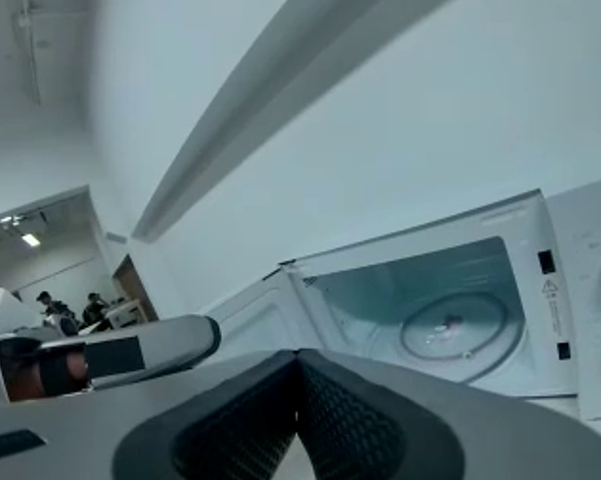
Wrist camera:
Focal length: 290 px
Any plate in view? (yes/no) yes
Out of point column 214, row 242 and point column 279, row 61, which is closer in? Point column 279, row 61, it seems.
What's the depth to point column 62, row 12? Somewhere near 1.377 m.
